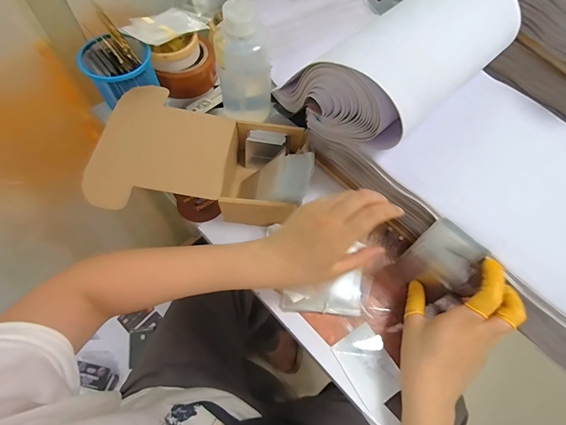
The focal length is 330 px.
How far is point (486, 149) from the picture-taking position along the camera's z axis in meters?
0.44

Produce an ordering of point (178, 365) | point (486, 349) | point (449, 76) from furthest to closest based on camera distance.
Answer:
point (178, 365), point (449, 76), point (486, 349)

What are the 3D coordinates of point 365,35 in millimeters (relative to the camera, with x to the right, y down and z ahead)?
(107, -229, 419)

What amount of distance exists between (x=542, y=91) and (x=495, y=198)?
9.27 inches

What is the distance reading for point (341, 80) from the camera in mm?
363

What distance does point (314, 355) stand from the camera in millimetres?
371

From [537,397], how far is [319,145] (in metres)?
1.63

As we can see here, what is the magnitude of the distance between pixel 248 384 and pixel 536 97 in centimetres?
68.5

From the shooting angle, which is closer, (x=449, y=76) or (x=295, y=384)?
(x=449, y=76)

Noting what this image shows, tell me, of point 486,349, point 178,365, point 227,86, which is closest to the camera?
point 486,349

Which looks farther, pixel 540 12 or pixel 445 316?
pixel 540 12

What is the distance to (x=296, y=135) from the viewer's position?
44.4cm

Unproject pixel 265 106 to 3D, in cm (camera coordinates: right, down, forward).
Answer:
(-2.7, -16.8, 51.4)

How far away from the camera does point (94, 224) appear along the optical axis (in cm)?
92.8

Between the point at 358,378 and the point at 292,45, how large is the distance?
520mm

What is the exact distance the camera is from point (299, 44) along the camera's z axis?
0.57 metres

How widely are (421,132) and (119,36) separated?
41.6 centimetres

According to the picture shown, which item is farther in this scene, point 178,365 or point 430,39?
point 178,365

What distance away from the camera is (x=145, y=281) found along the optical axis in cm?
34.3

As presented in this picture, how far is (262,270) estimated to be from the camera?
1.106 ft

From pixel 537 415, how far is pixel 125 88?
6.060 feet

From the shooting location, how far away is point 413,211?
1.356 feet

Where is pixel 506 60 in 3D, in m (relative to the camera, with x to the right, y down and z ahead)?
(0.360, -0.245, 0.523)
